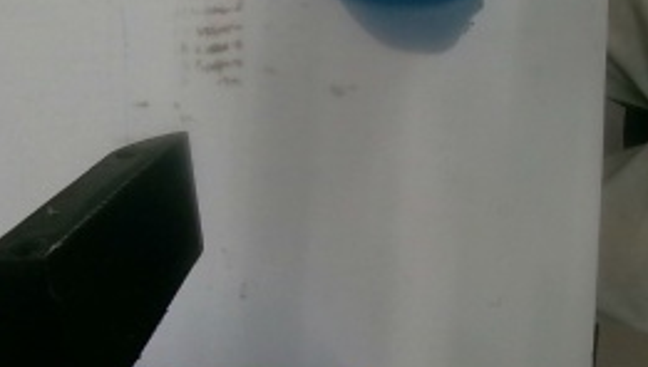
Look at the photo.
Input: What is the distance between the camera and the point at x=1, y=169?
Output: 14.9 inches.
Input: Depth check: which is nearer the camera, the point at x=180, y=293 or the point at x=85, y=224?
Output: The point at x=85, y=224.
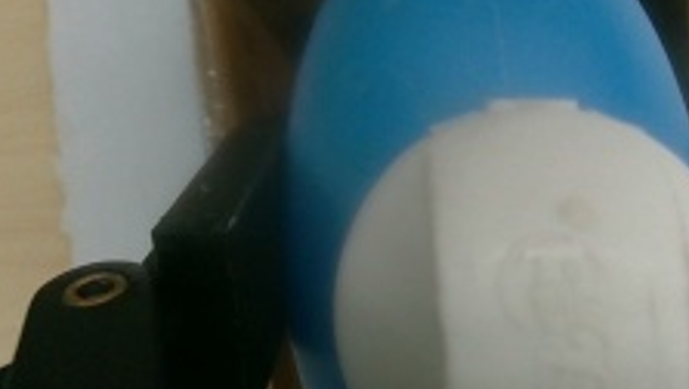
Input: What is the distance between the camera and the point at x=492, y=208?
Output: 2.4 inches.
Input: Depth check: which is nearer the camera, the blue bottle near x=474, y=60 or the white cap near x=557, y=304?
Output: The white cap.
